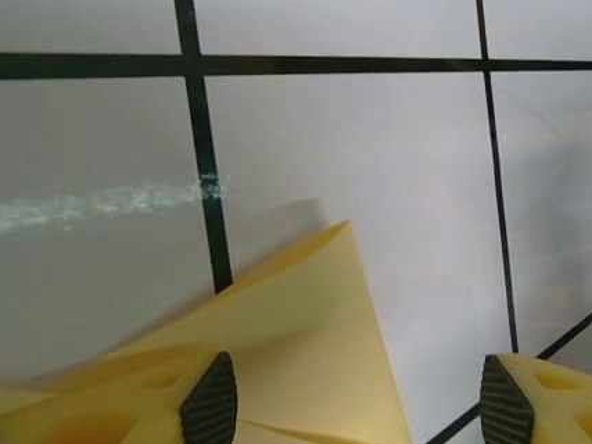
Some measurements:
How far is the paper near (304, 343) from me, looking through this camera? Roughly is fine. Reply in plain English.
I'd say 4 inches.
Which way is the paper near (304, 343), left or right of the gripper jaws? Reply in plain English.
It's left for the paper near (304, 343).
